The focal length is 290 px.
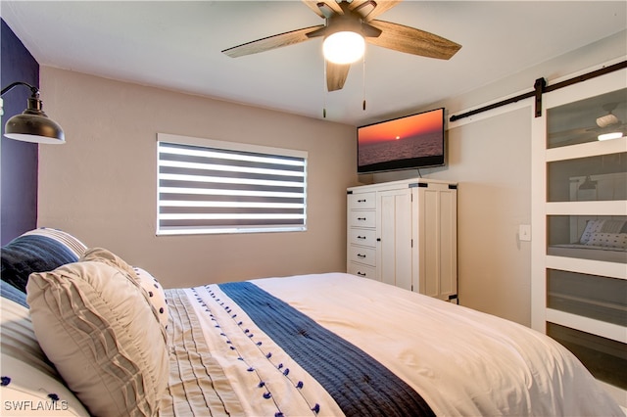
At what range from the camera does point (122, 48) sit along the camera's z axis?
2107mm

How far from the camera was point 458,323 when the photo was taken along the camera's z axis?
1338mm

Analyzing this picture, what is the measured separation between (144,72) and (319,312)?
2.40m

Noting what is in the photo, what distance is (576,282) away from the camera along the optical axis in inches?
83.1

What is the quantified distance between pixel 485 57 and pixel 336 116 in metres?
1.68

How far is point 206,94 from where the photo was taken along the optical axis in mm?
2906

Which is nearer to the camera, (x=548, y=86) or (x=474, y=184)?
(x=548, y=86)

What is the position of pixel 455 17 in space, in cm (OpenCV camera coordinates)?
(85, -115, 178)

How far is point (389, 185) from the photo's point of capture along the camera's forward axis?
3.06m

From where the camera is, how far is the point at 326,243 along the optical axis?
12.0 feet

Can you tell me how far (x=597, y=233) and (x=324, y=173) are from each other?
2511mm

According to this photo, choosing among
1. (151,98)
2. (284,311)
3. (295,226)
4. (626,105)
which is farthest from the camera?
(295,226)

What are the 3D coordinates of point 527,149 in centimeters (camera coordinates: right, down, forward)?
(175, -48, 241)

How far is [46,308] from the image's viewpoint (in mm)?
648

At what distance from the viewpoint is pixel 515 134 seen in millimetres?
2490

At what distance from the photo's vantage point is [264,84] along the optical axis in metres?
2.69

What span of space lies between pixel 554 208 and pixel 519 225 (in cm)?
29

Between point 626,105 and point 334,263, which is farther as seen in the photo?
point 334,263

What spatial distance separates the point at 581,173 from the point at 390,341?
2016mm

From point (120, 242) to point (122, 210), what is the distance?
28cm

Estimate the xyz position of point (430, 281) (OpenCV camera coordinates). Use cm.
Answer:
(111, 69, 280)

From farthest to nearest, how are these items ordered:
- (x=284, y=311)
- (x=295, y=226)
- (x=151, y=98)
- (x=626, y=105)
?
(x=295, y=226) > (x=151, y=98) > (x=626, y=105) > (x=284, y=311)

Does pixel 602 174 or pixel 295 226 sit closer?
pixel 602 174
